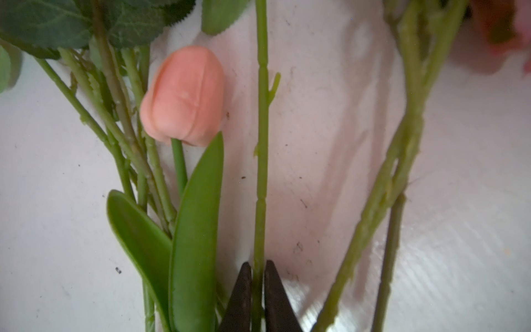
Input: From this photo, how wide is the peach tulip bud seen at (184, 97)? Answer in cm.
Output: approx. 3.2 cm
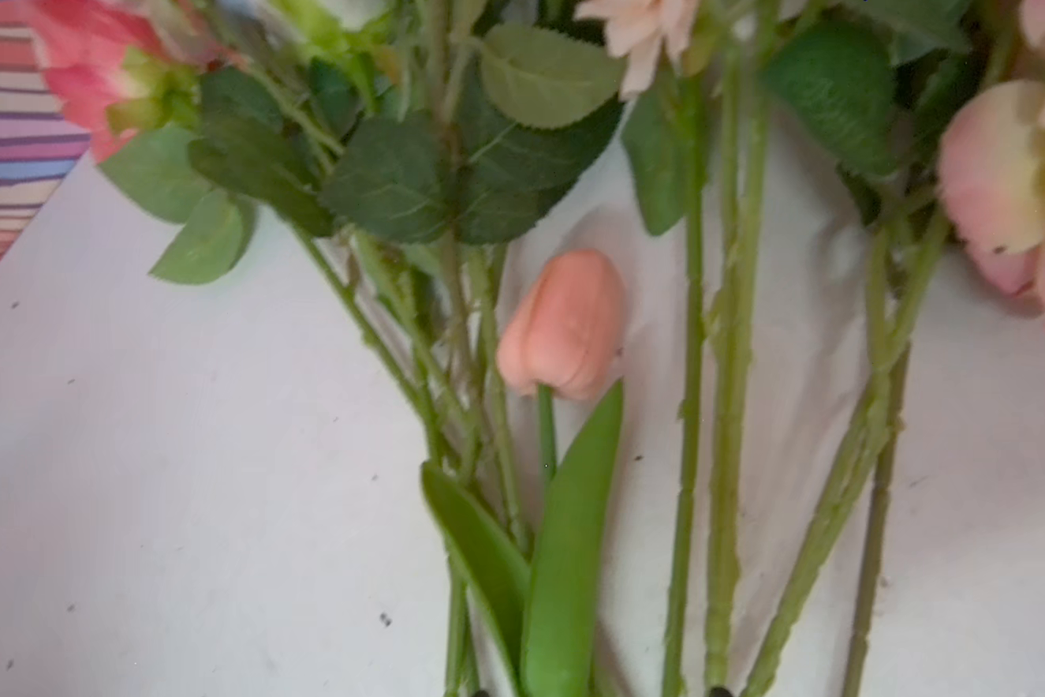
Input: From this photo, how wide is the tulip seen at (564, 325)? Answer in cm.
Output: approx. 3.4 cm
